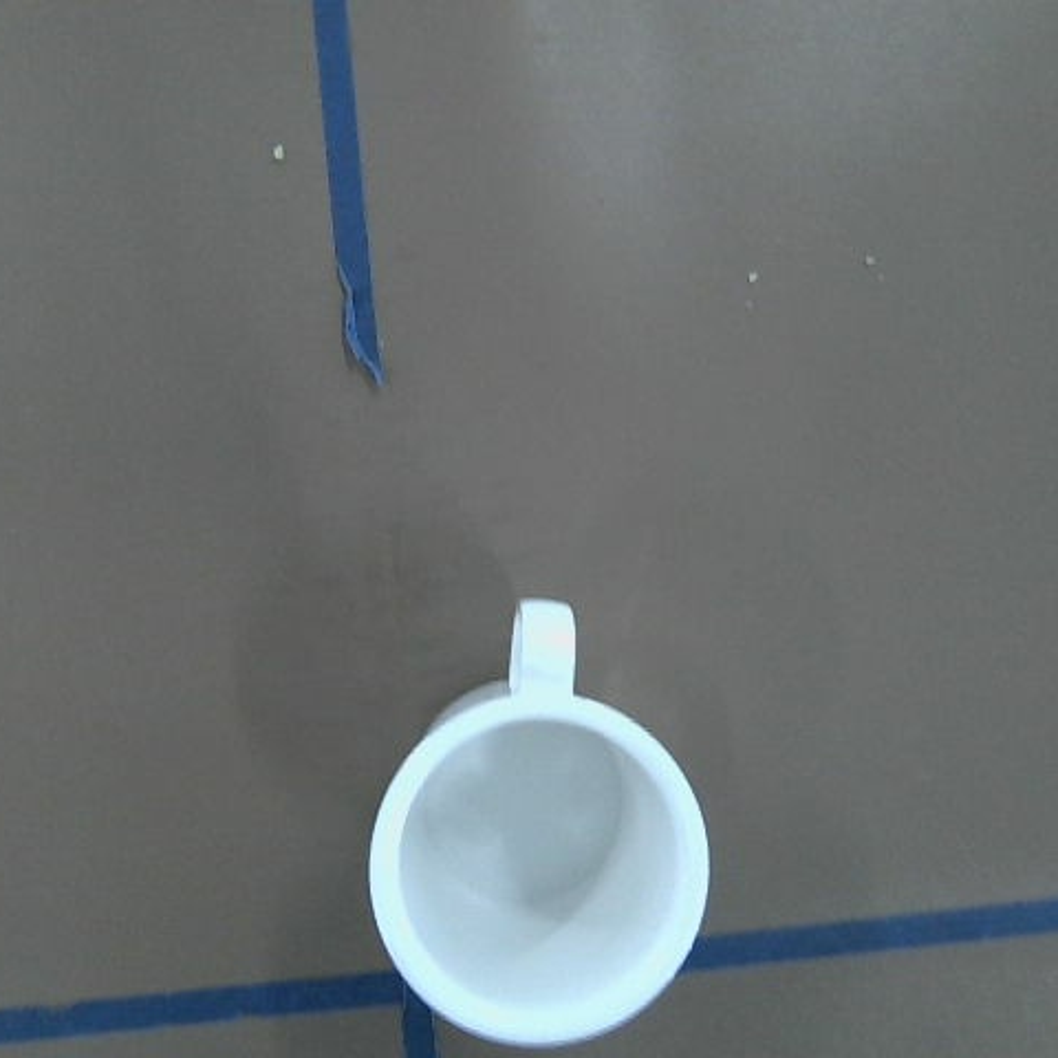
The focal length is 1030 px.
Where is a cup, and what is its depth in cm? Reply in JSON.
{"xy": [538, 847], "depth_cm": 28.9}
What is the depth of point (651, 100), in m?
0.303
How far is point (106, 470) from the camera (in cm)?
29.3
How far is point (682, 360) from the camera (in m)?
0.302
